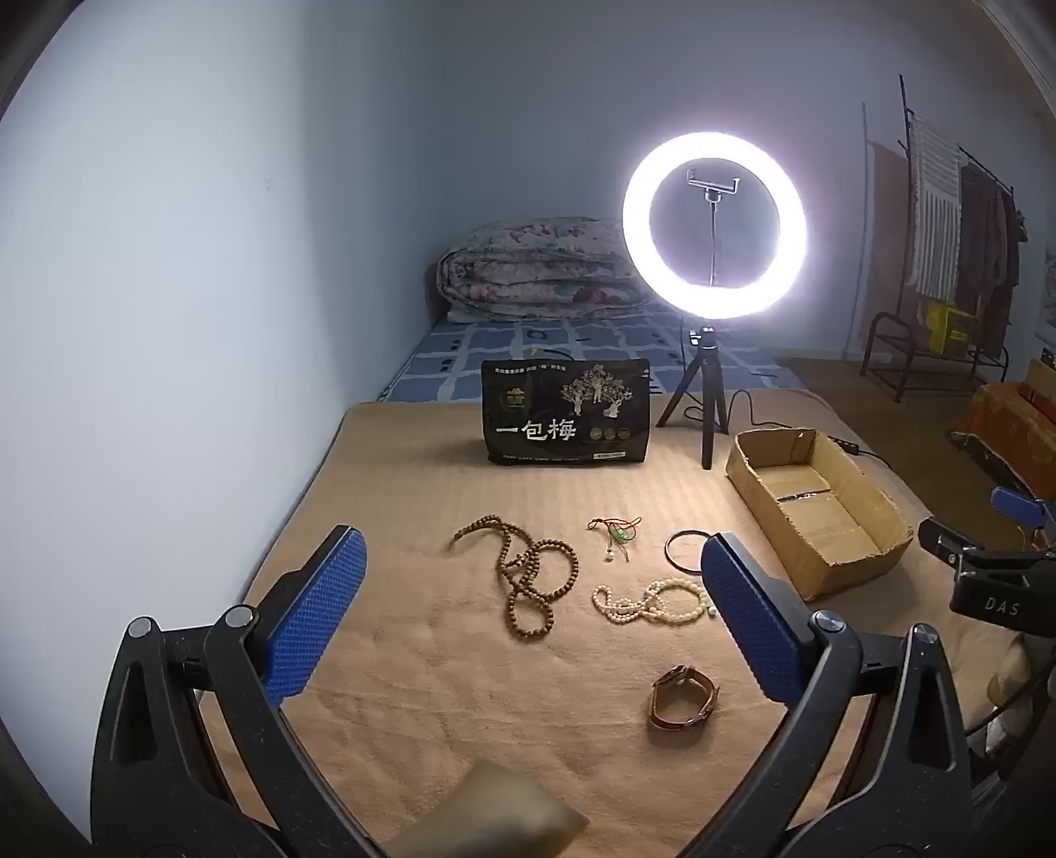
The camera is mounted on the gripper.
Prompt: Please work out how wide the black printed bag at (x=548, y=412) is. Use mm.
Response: 149 millimeters.

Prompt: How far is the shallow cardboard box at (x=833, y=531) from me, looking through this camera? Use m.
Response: 0.403 meters.

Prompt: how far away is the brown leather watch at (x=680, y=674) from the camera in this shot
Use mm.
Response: 282 millimeters.

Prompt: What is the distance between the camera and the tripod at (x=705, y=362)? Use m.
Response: 0.557 meters.

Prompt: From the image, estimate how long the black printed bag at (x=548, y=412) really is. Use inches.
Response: 9.2 inches.

